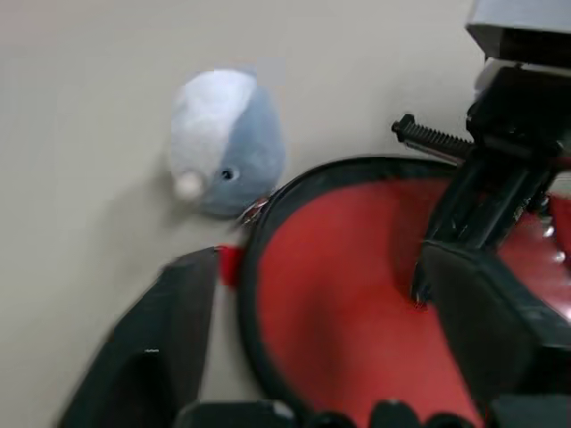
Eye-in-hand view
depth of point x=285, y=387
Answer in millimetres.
Roughly 137 millimetres.
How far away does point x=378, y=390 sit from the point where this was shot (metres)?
It's roughly 0.136 metres from the lens.
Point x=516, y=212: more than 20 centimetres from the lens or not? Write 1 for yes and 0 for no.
0
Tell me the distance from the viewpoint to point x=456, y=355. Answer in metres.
It's roughly 0.084 metres from the lens.
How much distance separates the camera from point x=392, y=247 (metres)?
Roughly 0.175 metres.
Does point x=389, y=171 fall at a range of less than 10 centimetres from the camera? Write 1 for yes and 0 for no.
0
